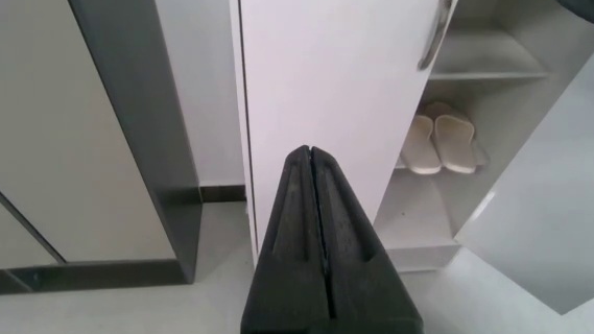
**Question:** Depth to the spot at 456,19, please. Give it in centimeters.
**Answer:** 78.8 cm.

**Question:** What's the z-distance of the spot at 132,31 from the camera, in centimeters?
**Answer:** 57.5 cm.

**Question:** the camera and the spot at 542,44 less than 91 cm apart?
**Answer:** Yes.

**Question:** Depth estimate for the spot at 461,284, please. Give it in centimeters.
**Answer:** 103.8 cm.

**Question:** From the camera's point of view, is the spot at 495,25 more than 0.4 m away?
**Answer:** Yes.

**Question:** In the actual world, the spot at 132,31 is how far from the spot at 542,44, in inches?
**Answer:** 29.3 in.

